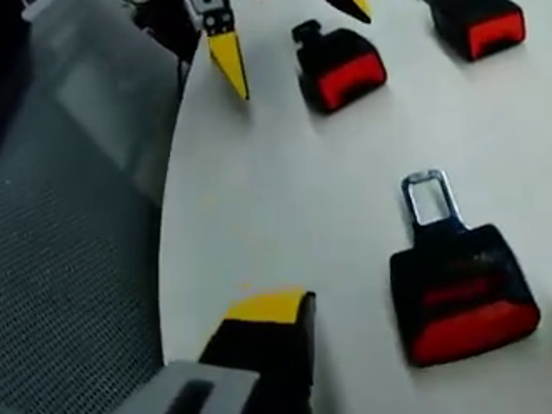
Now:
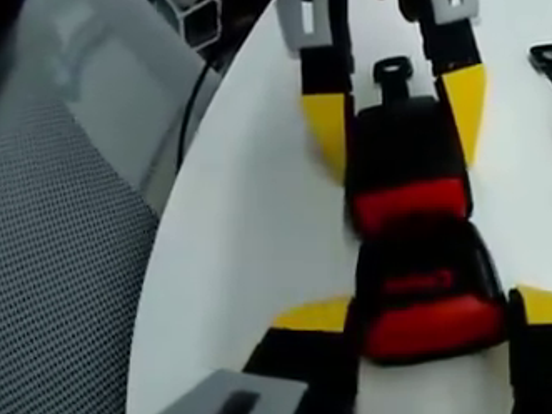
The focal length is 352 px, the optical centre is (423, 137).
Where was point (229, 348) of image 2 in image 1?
[235, 196]
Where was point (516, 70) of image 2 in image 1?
[400, 2]
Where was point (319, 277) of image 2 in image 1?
[288, 135]
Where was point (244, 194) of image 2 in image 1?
[229, 116]
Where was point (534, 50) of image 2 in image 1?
out of view
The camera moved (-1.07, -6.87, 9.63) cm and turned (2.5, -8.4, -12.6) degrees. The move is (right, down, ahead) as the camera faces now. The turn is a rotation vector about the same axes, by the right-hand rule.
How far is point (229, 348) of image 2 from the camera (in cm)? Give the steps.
Match in image 1: (235, 196)
Lens distortion: too large to triangulate
Estimated depth ≈ 11.5 cm
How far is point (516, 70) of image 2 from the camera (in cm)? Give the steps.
Match in image 1: (400, 2)
Lens distortion: too large to triangulate
Estimated depth ≈ 23.5 cm
